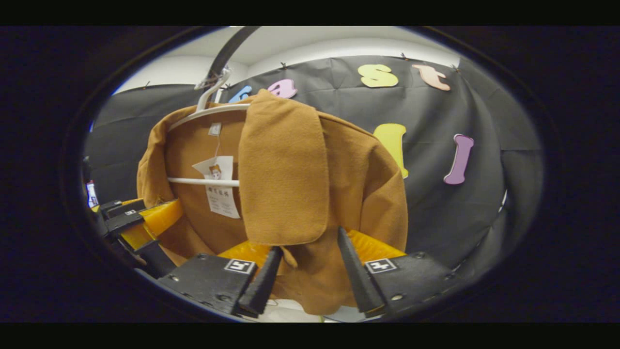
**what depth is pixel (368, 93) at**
48.1 cm.

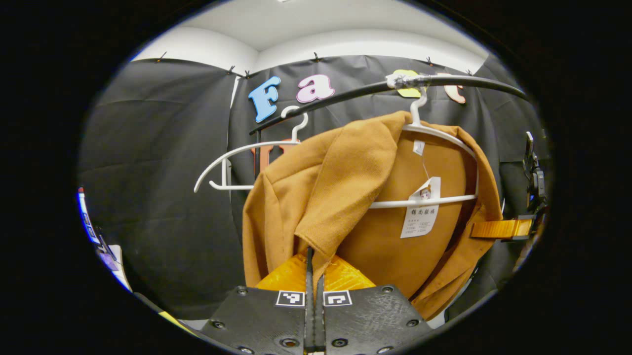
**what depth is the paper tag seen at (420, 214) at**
15.0 cm.

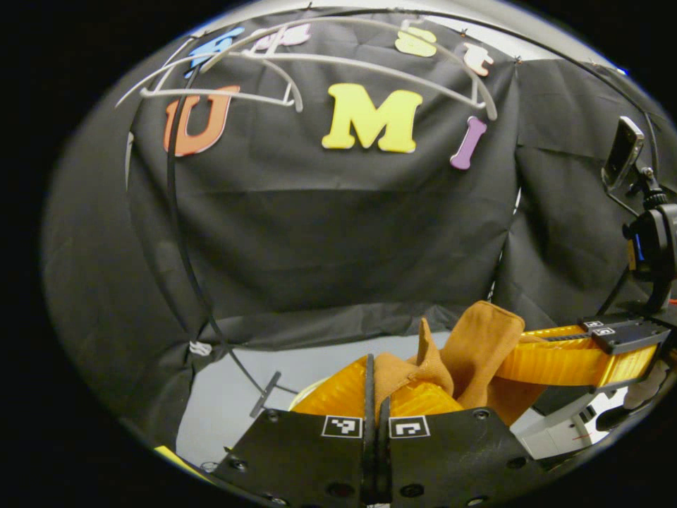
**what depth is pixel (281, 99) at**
55.5 cm.

